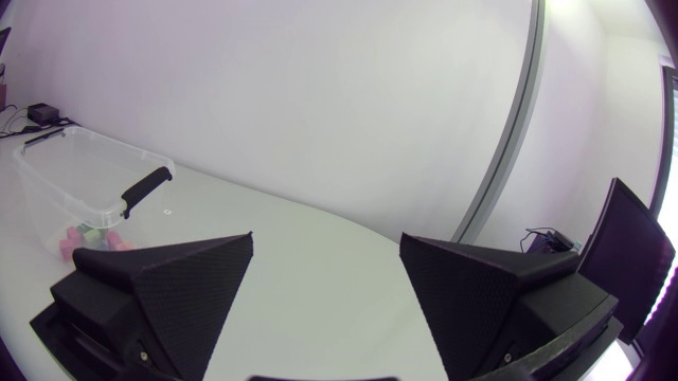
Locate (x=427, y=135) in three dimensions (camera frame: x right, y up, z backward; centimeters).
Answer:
(31.7, 13.7, -72.7)

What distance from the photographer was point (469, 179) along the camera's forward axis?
2.647 feet

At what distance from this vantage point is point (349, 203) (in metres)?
0.789

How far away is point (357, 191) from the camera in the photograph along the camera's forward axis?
77.5 cm

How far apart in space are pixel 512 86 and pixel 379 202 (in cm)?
70.8

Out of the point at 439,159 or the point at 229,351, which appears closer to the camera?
the point at 229,351

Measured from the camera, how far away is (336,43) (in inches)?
23.51

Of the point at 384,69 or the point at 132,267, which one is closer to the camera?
the point at 132,267

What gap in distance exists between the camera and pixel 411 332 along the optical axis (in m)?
0.381

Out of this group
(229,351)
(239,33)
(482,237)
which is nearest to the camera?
(229,351)

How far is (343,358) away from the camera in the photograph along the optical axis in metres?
0.297

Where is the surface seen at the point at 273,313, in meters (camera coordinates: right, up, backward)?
(-0.090, -0.221, -0.341)

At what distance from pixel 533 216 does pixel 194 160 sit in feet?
5.360

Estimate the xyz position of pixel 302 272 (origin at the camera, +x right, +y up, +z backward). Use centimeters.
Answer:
(-5.5, -19.3, -46.5)

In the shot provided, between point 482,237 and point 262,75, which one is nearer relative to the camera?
point 262,75

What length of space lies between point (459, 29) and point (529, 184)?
0.830 meters

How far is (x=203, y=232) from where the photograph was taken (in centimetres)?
45.6

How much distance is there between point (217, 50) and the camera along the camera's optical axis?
0.571 m

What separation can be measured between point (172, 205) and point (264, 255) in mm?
259

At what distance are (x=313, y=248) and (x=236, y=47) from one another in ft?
1.918

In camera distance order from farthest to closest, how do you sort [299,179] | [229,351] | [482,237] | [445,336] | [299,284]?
[482,237]
[299,179]
[299,284]
[229,351]
[445,336]

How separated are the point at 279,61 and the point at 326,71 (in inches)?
5.37

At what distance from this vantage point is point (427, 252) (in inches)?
3.12
